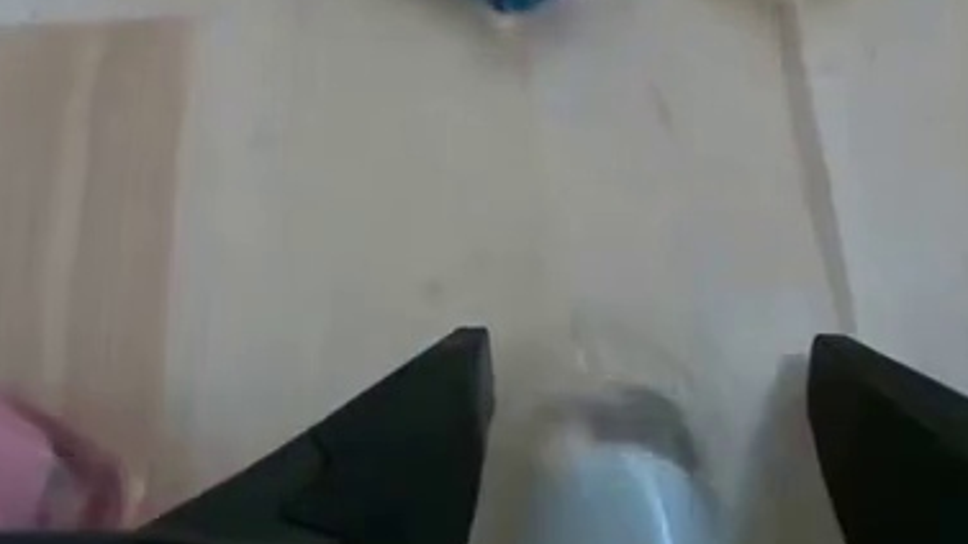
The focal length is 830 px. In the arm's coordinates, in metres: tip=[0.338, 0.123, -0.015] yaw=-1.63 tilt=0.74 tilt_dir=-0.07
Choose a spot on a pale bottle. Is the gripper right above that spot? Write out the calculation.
Pale bottle: at (622, 514)
Spot straight below the gripper: (648, 373)
Gap right in the picture ~ -0.005 m
Gap up in the picture ~ -0.018 m
Picture right, in the arm's axes = (cos(yaw), sin(yaw)) = (cos(-1.63), sin(-1.63)) = (-0.059, -0.998)
Picture up, in the arm's axes = (-sin(yaw), cos(yaw)) = (0.998, -0.059)
Move = gap right * picture right + gap up * picture up = -0.005 * (-0.059, -0.998) + (-0.018) * (0.998, -0.059) = (-0.018, 0.006) m
New position = tip + move = (0.338, 0.123) + (-0.018, 0.006) = (0.320, 0.129) m
Length of the move = sqrt((-0.018)**2 + 0.006**2) = 0.019 m
Lined up (within 0.02 m)? 0.019 < 0.02, so yes
